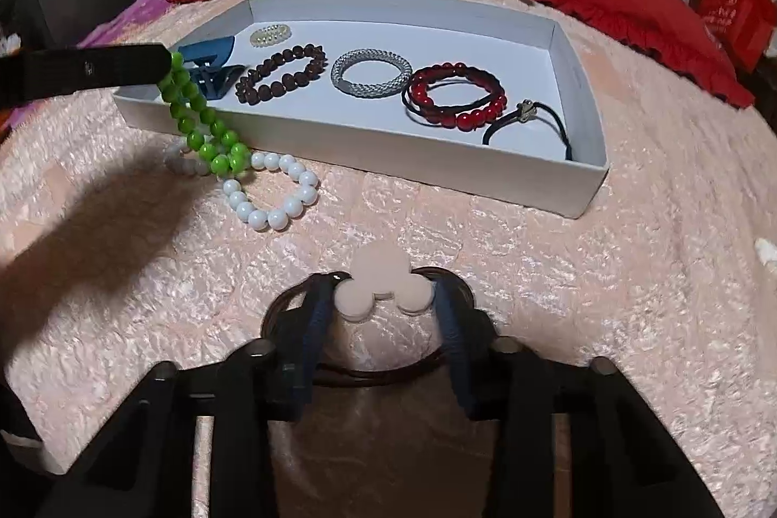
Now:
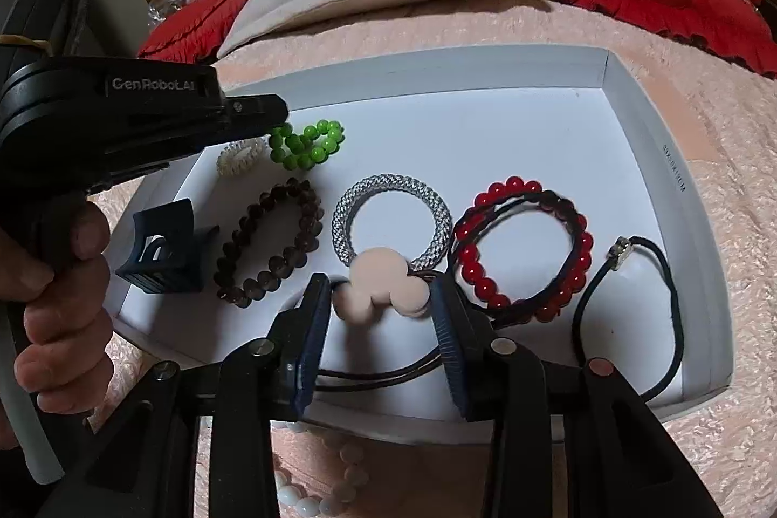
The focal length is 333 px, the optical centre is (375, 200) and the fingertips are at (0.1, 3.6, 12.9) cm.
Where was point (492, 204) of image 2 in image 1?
[442, 69]
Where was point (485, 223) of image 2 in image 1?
[435, 79]
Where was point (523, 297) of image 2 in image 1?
[447, 105]
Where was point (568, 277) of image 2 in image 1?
[484, 108]
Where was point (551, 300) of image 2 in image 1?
[469, 115]
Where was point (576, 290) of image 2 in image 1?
[488, 119]
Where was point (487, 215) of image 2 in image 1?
[437, 74]
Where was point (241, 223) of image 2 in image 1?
[265, 62]
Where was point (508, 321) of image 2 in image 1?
[434, 121]
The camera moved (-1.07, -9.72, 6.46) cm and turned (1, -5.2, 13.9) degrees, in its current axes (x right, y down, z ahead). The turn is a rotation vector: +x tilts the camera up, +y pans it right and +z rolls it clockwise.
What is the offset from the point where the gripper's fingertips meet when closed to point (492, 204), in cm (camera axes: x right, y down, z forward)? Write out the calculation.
Same point in image 1: (442, 69)
Lens distortion: too large to triangulate
Depth ≈ 14.5 cm
Right of the camera ≈ 5.3 cm
Down from the camera ≈ 0.2 cm
Offset = (right, down, depth) - fingertips = (5.3, 0.2, 14.5) - (0.1, 3.6, 12.9) = (5.2, -3.4, 1.6) cm
Between the fingers? no
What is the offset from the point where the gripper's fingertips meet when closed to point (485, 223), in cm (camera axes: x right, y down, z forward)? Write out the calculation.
Same point in image 1: (435, 79)
Lens distortion: too large to triangulate
Depth ≈ 14.1 cm
Right of the camera ≈ 4.9 cm
Down from the camera ≈ 1.0 cm
Offset = (right, down, depth) - fingertips = (4.9, 1.0, 14.1) - (0.1, 3.6, 12.9) = (4.8, -2.6, 1.2) cm
Between the fingers? no
